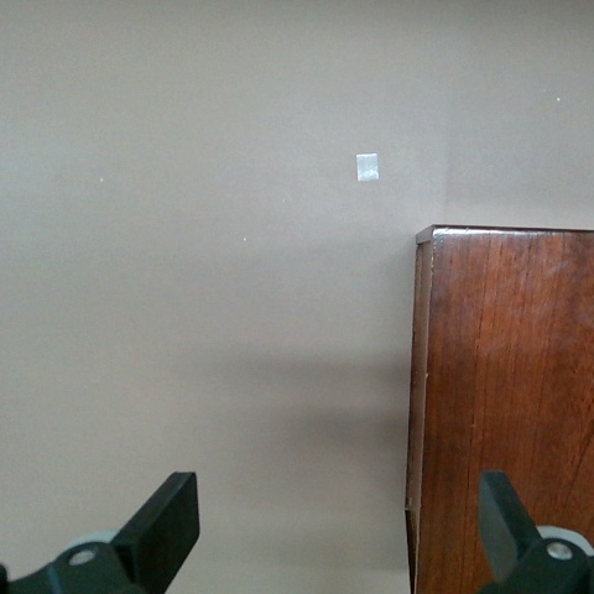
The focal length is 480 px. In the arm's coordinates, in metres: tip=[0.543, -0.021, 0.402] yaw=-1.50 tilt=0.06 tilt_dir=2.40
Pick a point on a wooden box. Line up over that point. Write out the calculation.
Wooden box: at (585, 361)
Where the gripper would land: (374, 310)
Error right in the picture ~ 0.165 m
Error up in the picture ~ -0.012 m
Picture right, in the arm's axes = (cos(yaw), sin(yaw)) = (cos(-1.50), sin(-1.50)) = (0.071, -0.997)
Picture up, in the arm's axes = (-sin(yaw), cos(yaw)) = (0.997, 0.071)
Move = error right * picture right + error up * picture up = 0.165 * (0.071, -0.997) + (-0.012) * (0.997, 0.071) = (0.000, -0.165) m
Goal = tip + move = (0.543, -0.021) + (0.000, -0.165) = (0.543, -0.186) m
Distance to move = sqrt(0.000**2 + (-0.165)**2) = 0.165 m
Lined up to begin with (within 0.02 m)? 0.165 >= 0.02, so no
